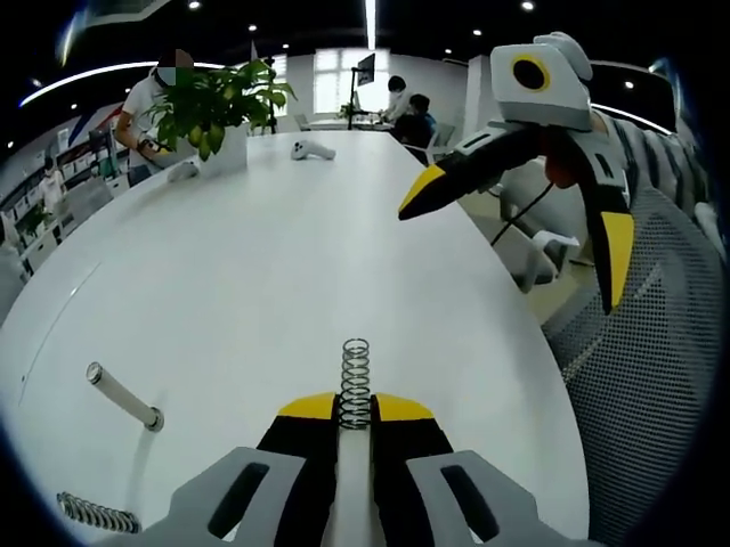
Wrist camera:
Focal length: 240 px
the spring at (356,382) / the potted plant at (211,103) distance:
61.4 cm
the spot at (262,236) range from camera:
25.4 cm
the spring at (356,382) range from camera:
13.0 cm
